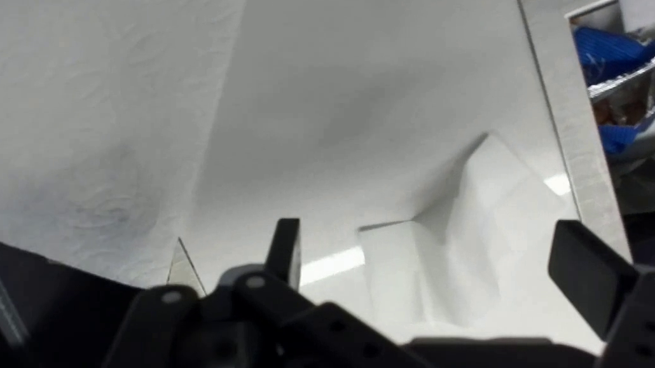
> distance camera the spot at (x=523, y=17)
roughly 7.9 inches
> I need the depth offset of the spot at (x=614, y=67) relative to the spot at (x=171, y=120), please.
roughly 5.7 inches
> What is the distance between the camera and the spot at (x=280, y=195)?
roughly 8.7 inches
